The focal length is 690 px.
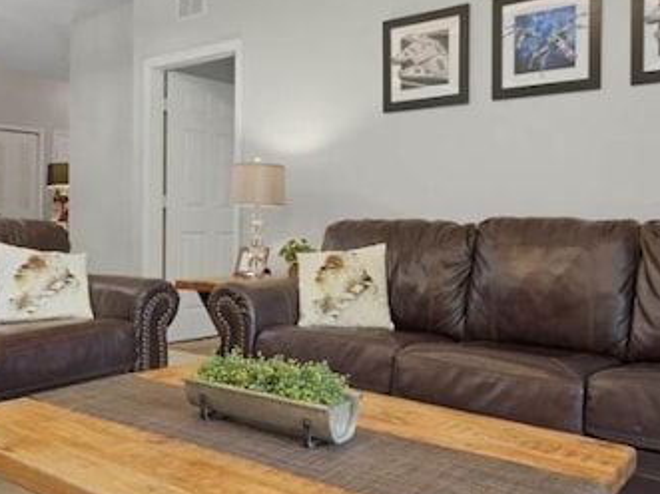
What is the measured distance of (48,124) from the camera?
8688 mm

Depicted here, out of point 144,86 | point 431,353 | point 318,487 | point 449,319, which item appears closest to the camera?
point 318,487

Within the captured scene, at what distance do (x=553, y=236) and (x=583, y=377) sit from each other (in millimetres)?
813

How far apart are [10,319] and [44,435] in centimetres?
158

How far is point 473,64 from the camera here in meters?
3.64

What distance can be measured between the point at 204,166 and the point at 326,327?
2.91 m

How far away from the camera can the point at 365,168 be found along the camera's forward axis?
403cm

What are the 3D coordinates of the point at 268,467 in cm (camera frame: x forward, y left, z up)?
(132, 12, -43)

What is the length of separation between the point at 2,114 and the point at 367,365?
7.23 meters

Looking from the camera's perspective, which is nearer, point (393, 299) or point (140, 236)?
point (393, 299)

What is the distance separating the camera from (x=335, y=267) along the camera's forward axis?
10.2 feet

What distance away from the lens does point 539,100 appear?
343 centimetres

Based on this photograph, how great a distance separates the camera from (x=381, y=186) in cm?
396

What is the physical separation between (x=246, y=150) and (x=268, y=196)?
0.75 m

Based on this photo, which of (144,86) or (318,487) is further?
(144,86)

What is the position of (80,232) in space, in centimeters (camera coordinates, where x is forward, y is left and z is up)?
(625, 231, 14)

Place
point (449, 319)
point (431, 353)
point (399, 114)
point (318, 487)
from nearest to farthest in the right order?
point (318, 487), point (431, 353), point (449, 319), point (399, 114)

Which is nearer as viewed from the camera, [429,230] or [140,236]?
[429,230]

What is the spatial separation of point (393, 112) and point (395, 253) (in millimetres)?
1057

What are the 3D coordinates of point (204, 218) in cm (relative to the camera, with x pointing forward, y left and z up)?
(551, 102, 23)

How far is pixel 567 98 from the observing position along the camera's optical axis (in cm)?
335

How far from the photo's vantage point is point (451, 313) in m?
3.01

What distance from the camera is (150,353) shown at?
9.92 feet
